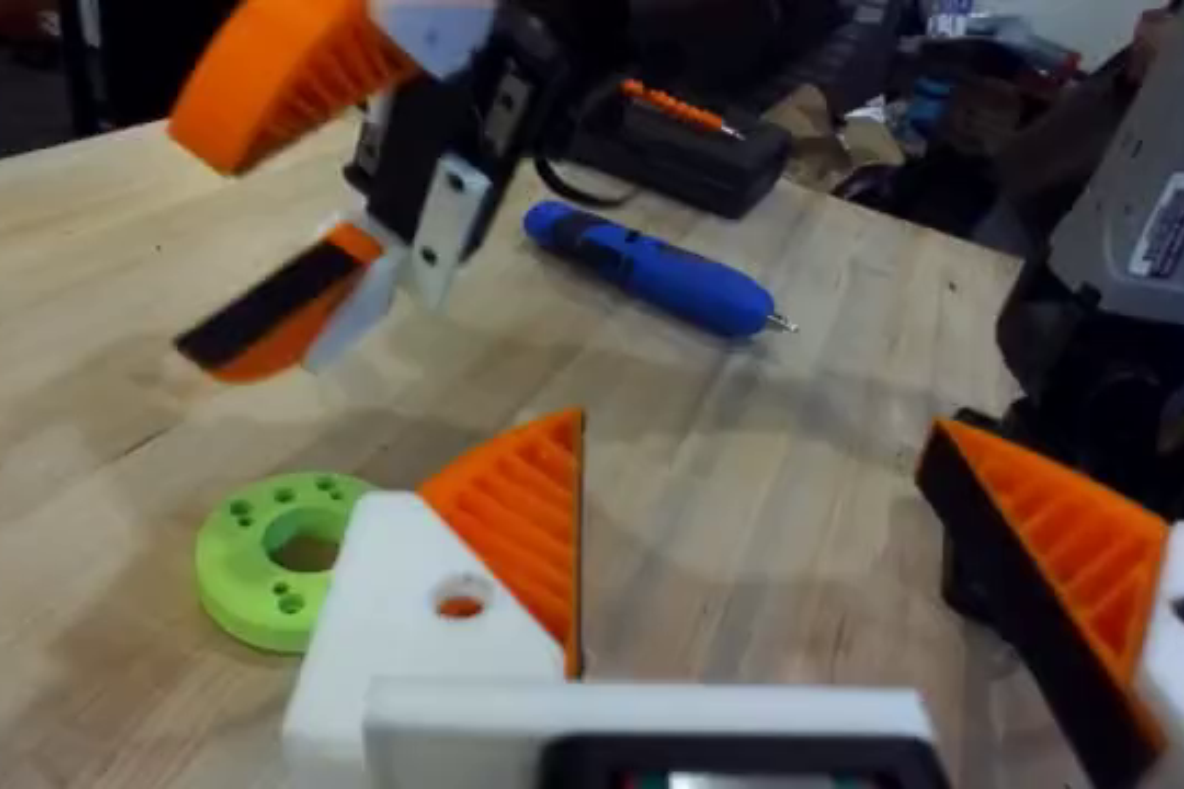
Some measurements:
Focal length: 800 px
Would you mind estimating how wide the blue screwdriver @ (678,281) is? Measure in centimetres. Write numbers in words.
four centimetres
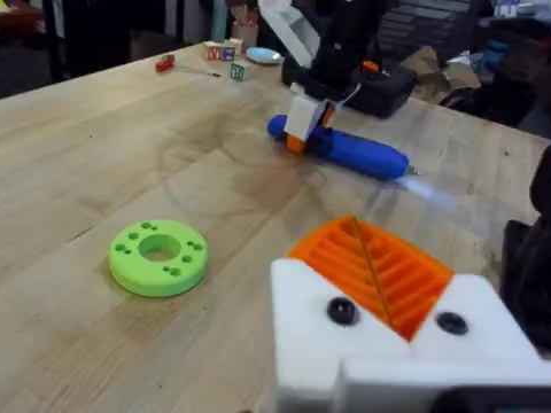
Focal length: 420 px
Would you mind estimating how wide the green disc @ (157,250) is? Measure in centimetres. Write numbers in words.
nine centimetres
